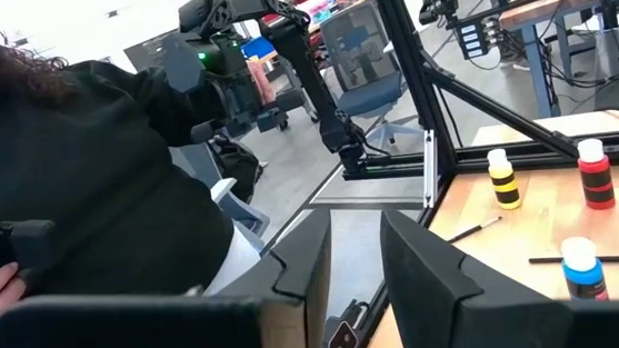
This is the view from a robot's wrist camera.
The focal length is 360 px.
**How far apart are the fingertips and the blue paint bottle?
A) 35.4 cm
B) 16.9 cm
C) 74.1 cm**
A

